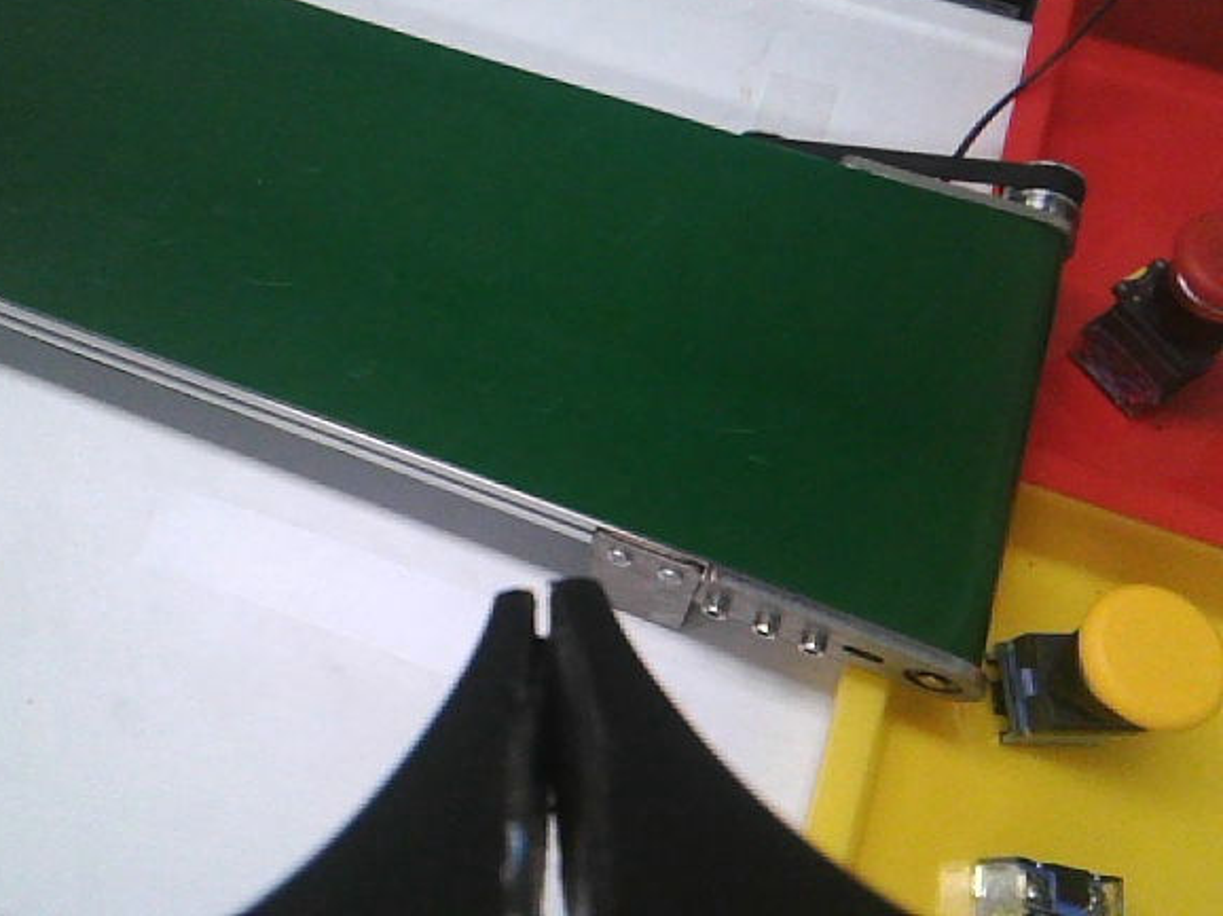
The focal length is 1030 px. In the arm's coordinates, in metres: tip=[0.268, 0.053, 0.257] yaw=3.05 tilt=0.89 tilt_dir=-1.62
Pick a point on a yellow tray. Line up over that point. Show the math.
Yellow tray: pixel (923, 794)
Where the gripper would land: (594, 852)
Gap right in the image ≈ 0.102 m
Gap up in the image ≈ 0.021 m
Image right, in the arm's axes = (cos(yaw), sin(yaw)) = (cos(3.05), sin(3.05)) = (-0.996, 0.091)
Image up, in the arm's axes = (-sin(yaw), cos(yaw)) = (-0.091, -0.996)
Move = gap right * image right + gap up * image up = 0.102 * (-0.996, 0.091) + 0.021 * (-0.091, -0.996) = (-0.104, -0.012) m
Goal = tip + move = (0.268, 0.053) + (-0.104, -0.012) = (0.164, 0.041) m
Distance to move = sqrt((-0.104)^2 + (-0.012)^2) = 0.105 m
Lined up before the move (within 0.02 m)? 0.105 >= 0.02, so no
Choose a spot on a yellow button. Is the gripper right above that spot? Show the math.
Yellow button: pixel (1150, 652)
Where the gripper would land: (594, 852)
Gap right in the image ≈ 0.146 m
Gap up in the image ≈ 0.043 m
Image right, in the arm's axes = (cos(yaw), sin(yaw)) = (cos(3.05), sin(3.05)) = (-0.996, 0.091)
Image up, in the arm's axes = (-sin(yaw), cos(yaw)) = (-0.091, -0.996)
Move = gap right * image right + gap up * image up = 0.146 * (-0.996, 0.091) + 0.043 * (-0.091, -0.996) = (-0.149, -0.030) m
Goal = tip + move = (0.268, 0.053) + (-0.149, -0.030) = (0.119, 0.023) m
Distance to move = sqrt((-0.149)^2 + (-0.030)^2) = 0.152 m
Lined up (within 0.02 m)? 0.152 >= 0.02, so no
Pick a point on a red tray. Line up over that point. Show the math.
Red tray: pixel (1126, 111)
Where the gripper would land: (594, 852)
Gap right in the image ≈ 0.238 m
Gap up in the image ≈ 0.288 m
Image right, in the arm's axes = (cos(yaw), sin(yaw)) = (cos(3.05), sin(3.05)) = (-0.996, 0.091)
Image up, in the arm's axes = (-sin(yaw), cos(yaw)) = (-0.091, -0.996)
Move = gap right * image right + gap up * image up = 0.238 * (-0.996, 0.091) + 0.288 * (-0.091, -0.996) = (-0.263, -0.265) m
Goal = tip + move = (0.268, 0.053) + (-0.263, -0.265) = (0.005, -0.212) m
Distance to move = sqrt((-0.263)^2 + (-0.265)^2) = 0.373 m
Lined up before the move (within 0.02 m)? 0.373 >= 0.02, so no
